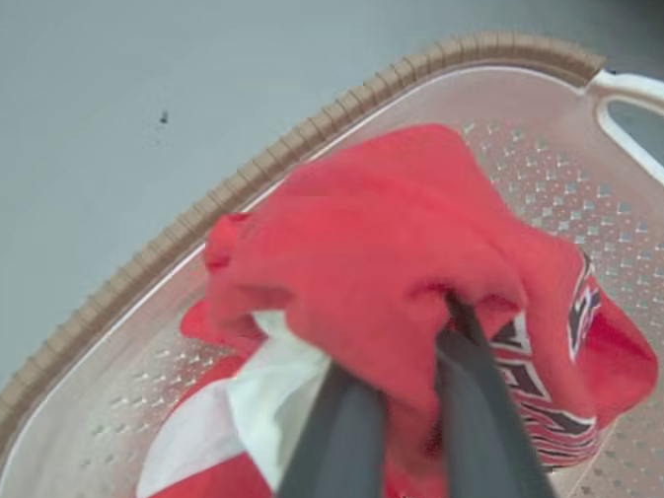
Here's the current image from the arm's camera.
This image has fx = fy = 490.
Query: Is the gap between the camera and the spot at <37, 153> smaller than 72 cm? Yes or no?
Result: yes
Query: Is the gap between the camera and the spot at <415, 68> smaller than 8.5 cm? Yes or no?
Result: no
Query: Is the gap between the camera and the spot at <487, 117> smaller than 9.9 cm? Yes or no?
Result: no
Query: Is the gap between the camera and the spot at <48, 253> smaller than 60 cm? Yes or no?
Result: yes
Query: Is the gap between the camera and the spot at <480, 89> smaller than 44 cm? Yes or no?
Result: yes
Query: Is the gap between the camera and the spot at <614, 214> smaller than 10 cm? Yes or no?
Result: no
